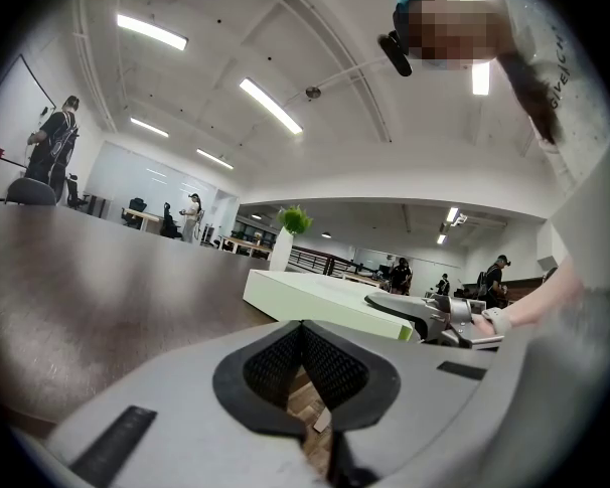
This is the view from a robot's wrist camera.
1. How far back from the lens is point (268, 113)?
2.80 m
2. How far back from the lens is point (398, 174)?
2.32 m
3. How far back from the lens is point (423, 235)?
5.26 m
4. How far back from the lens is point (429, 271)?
5.11 m
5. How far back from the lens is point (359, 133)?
2.76 m
